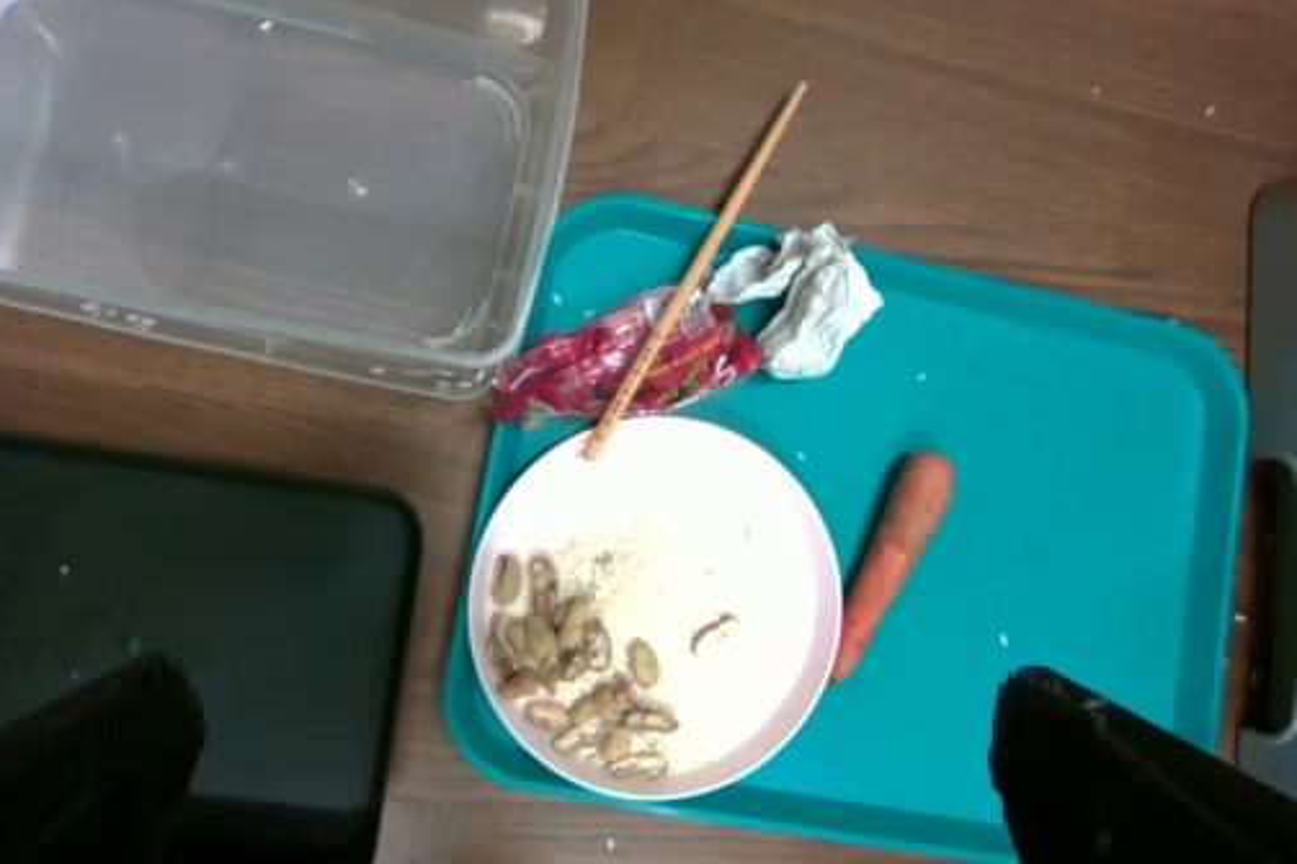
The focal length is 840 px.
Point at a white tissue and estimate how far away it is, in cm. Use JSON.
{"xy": [834, 300], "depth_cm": 40.1}
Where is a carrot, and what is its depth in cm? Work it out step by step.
Pixel: (919, 501)
Edge pixels: (831, 676), (940, 457)
Span in pixels = √((940 - 831)² + (676 - 457)²) = 245 px
Real span ≈ 12.6 cm
Depth = focal length · real span / span in pixels = 840 · 12.6 / 245 = 43.2 cm
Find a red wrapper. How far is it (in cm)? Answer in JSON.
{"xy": [558, 382], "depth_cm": 41.1}
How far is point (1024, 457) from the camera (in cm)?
46.4
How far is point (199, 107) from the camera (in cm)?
42.6
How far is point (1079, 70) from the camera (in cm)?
49.4
